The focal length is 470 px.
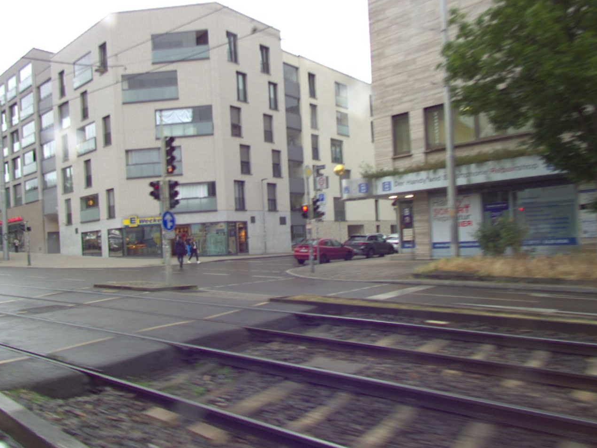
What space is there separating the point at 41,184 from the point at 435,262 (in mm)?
41596

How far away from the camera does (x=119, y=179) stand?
115ft

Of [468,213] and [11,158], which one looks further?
[11,158]

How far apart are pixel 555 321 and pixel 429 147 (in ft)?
49.0

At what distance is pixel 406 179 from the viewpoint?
68.9 ft

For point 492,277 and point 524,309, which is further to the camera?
point 492,277

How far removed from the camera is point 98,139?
36935 millimetres

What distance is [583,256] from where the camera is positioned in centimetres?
1355

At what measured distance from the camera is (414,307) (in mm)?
8449

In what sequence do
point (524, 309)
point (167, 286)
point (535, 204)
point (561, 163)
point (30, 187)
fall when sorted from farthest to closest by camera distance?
1. point (30, 187)
2. point (535, 204)
3. point (561, 163)
4. point (167, 286)
5. point (524, 309)

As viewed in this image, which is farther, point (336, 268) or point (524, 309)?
point (336, 268)

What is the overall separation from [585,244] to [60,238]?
4070 centimetres

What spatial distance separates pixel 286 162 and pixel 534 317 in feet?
115

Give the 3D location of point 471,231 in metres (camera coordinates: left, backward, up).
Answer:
(-7.09, -20.45, -0.32)

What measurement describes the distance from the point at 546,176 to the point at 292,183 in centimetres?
2550

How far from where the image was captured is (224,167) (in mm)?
35485

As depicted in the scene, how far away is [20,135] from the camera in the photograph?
46.9 metres

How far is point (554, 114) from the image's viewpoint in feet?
44.2

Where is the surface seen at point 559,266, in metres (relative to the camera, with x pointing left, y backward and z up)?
(-6.93, -13.49, -1.13)

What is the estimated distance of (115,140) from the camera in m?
35.4

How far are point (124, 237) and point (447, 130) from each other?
4420 cm

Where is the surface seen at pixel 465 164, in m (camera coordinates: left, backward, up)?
(-6.49, -19.52, 2.26)

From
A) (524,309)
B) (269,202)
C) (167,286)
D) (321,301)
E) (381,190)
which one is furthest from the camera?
(269,202)
